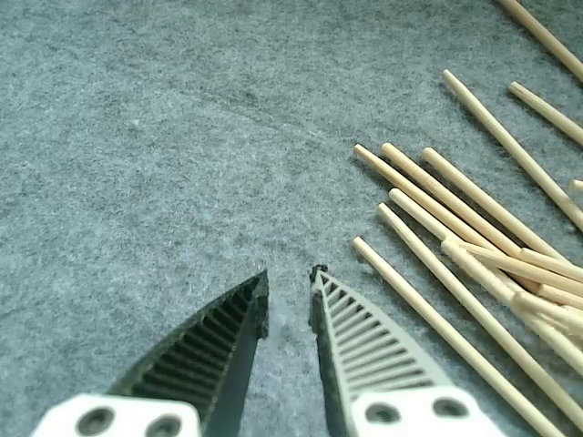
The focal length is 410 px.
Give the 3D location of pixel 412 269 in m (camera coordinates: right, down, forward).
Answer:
(0.049, 0.021, 0.168)

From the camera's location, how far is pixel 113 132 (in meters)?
0.20

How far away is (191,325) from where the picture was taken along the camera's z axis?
104 mm

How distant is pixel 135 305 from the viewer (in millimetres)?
167

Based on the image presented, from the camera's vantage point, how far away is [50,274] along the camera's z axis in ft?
0.57

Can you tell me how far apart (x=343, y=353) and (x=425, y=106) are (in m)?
0.14

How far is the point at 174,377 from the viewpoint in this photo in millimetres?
88

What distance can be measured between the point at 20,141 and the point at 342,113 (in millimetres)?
161

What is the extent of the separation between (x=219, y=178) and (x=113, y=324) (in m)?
0.08

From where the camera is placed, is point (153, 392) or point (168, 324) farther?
point (168, 324)

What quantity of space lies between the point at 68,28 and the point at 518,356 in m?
0.28

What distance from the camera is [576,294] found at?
15.7 centimetres

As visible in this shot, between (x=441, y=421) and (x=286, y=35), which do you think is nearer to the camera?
(x=441, y=421)

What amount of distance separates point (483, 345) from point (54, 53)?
259 mm

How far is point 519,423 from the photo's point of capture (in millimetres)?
143

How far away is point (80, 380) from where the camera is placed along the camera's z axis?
156 millimetres

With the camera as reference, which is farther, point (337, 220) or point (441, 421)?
point (337, 220)

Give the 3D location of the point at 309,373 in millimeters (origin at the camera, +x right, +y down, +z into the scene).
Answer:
(6, 58, 153)

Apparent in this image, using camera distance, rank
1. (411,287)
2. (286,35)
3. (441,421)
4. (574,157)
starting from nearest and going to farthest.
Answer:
(441,421) < (411,287) < (574,157) < (286,35)

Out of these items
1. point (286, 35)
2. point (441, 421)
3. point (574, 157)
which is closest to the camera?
point (441, 421)

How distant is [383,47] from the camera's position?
0.22m

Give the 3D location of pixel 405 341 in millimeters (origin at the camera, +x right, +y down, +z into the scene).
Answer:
(27, 30, 98)

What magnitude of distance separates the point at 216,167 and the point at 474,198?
0.12m
